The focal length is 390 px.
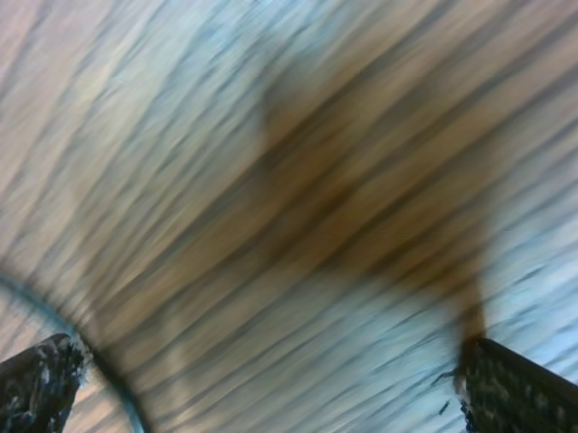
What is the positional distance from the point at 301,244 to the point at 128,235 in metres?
0.045

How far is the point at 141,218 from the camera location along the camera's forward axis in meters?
0.097

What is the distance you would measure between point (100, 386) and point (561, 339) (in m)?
0.128

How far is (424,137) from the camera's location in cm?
8.4

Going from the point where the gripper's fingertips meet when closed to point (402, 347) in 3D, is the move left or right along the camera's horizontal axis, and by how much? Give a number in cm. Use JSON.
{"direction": "right", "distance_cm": 3.2}

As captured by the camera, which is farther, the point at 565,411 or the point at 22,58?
the point at 22,58

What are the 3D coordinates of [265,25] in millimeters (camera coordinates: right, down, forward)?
(-5, -39, 80)

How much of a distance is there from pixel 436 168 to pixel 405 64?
0.076 ft

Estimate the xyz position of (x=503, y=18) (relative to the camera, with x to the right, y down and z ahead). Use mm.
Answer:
(41, -38, 75)

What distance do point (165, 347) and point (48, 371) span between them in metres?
0.034

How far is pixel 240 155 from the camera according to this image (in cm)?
9.0

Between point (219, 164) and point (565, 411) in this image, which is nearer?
point (565, 411)

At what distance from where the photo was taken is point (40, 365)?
7.7 centimetres

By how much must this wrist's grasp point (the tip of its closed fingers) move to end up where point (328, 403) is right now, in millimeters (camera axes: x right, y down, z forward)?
(14, 18, 15)

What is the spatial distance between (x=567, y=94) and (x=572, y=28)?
0.012 metres

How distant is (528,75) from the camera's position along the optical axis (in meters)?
0.078

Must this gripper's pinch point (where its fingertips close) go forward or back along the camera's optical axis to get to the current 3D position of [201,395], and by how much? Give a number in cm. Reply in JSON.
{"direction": "forward", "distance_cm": 1.9}

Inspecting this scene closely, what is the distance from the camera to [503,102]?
8.0cm

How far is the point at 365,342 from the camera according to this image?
0.102 metres

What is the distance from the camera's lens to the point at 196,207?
0.312 feet

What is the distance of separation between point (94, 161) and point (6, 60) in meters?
0.030

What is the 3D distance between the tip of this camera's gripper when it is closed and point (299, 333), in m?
0.010

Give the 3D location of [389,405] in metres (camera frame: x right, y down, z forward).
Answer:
(0.028, 0.052, 0.108)

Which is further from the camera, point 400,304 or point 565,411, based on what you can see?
point 400,304

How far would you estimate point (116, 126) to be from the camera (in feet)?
0.296
